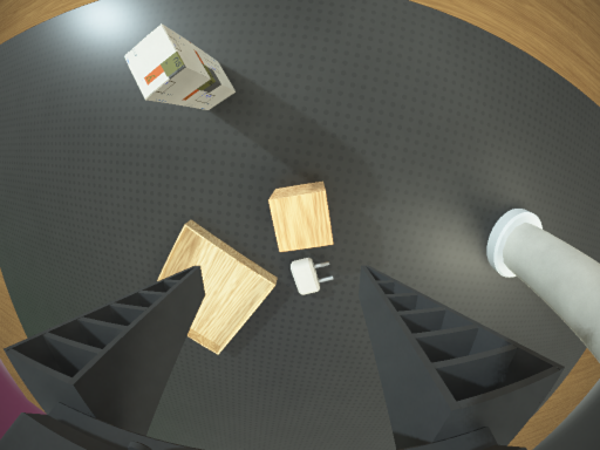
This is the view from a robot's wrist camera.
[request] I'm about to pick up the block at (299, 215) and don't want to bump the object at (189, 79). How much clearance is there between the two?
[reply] 4.2 inches
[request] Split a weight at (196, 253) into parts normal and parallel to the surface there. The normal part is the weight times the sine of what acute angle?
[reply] 90 deg
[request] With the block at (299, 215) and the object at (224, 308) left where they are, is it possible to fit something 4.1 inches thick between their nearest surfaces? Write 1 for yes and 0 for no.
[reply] 0
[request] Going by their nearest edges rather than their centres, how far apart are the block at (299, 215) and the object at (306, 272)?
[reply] 1.2 inches
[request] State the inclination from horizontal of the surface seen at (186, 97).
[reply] 90 deg
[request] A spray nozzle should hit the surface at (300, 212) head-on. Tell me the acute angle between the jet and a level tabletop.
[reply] 90 deg
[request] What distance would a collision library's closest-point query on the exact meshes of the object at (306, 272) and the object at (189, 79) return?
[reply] 7.2 inches
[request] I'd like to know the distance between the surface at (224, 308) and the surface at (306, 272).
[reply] 4.9 inches
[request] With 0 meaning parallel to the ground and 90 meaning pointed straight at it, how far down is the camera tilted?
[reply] 71 deg
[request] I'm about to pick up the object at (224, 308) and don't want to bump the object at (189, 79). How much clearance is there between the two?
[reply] 4.8 inches
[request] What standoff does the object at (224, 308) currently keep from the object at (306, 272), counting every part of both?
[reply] 0.8 inches
